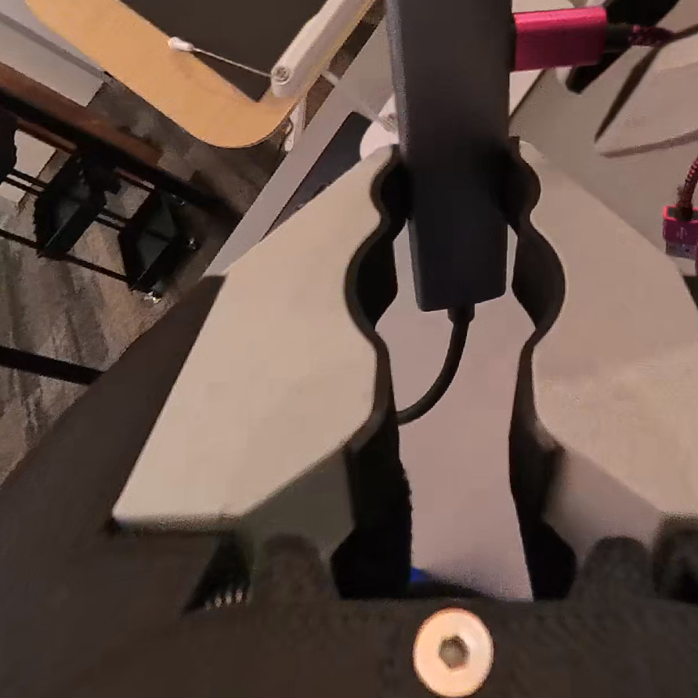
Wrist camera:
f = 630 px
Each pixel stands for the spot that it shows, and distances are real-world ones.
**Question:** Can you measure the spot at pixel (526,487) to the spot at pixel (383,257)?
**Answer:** approximately 4.4cm

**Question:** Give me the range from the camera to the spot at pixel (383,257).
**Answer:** approximately 10.4cm

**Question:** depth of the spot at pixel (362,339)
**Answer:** approximately 8.5cm

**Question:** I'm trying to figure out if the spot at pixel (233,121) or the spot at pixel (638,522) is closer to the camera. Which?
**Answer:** the spot at pixel (638,522)

